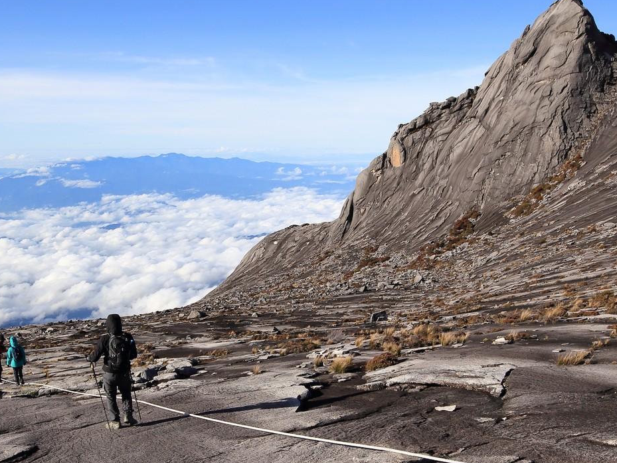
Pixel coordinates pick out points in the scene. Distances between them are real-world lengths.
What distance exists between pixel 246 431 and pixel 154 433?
2.05 meters

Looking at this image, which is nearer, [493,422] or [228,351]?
[493,422]

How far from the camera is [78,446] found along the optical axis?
11299 mm

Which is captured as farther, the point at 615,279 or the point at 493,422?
the point at 615,279

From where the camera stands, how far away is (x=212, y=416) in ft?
41.3

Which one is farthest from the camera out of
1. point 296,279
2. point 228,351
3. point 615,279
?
point 296,279

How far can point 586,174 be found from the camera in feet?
207

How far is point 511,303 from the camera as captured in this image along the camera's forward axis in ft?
102

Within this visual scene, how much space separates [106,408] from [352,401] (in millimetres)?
5864

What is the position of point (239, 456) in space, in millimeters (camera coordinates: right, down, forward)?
(-1189, 3848, 9838)

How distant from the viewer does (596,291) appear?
29.7 m

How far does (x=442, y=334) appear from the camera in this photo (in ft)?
68.0

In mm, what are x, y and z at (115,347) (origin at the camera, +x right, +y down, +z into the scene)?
(-4267, 2589, 12765)

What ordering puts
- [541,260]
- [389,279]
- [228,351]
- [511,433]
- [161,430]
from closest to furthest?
[511,433] < [161,430] < [228,351] < [541,260] < [389,279]

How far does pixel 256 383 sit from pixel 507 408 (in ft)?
21.5

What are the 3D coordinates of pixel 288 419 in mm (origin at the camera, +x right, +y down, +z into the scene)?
(-427, 3825, 11838)

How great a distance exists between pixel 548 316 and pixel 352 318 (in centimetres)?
1423

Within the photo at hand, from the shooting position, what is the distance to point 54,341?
39921 millimetres

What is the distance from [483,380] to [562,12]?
77.3 meters

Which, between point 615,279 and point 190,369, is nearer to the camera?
point 190,369

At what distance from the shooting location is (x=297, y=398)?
13.1 meters

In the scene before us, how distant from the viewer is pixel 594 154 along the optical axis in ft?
217

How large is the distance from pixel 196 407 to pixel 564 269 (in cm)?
3212
